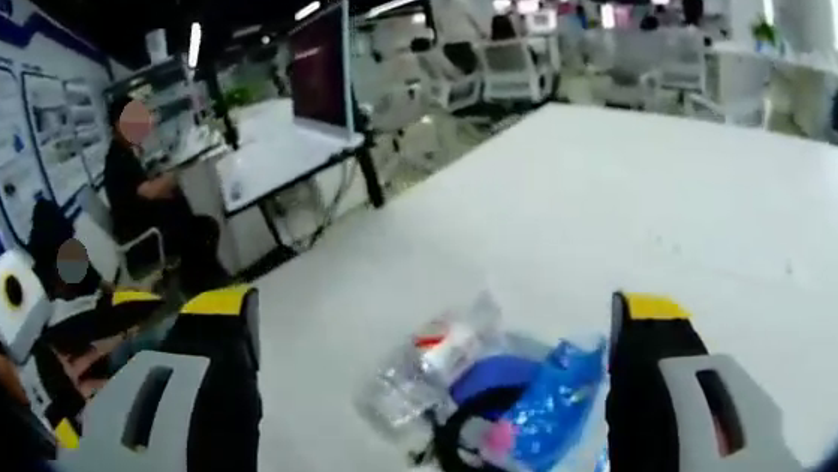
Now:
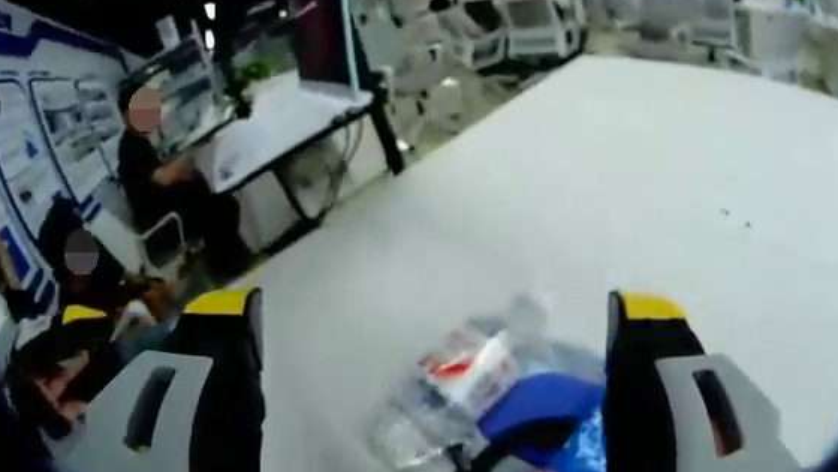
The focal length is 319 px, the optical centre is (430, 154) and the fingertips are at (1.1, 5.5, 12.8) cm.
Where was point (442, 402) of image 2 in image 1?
[422, 375]
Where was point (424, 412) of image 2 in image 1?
[409, 383]
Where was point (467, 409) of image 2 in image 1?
[443, 378]
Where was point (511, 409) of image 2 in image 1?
[476, 380]
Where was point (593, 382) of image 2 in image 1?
[540, 362]
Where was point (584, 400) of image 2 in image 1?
[533, 374]
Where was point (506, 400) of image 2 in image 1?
[471, 373]
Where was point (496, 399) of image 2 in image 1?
[463, 371]
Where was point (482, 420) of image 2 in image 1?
[453, 388]
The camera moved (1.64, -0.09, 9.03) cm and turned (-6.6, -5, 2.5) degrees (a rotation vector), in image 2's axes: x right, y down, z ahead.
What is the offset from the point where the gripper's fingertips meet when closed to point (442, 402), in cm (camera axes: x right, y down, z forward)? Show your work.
In image 1: (422, 375)
Lens distortion: too large to triangulate
Depth by eye ≈ 18.9 cm
Right of the camera ≈ 0.9 cm
Down from the camera ≈ 18.9 cm
Offset = (right, down, depth) - fingertips = (0.9, 18.9, 18.9) - (1.1, 5.5, 12.8) = (-0.2, 13.4, 6.1) cm
Between the fingers? no
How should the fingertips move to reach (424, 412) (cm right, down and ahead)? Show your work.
In image 1: (409, 383)
Lens distortion: too large to triangulate
Depth by eye ≈ 18.4 cm
Right of the camera ≈ -0.5 cm
Down from the camera ≈ 19.7 cm
Offset = (right, down, depth) - fingertips = (-0.5, 19.7, 18.4) - (1.1, 5.5, 12.8) = (-1.6, 14.2, 5.6) cm
Between the fingers? no
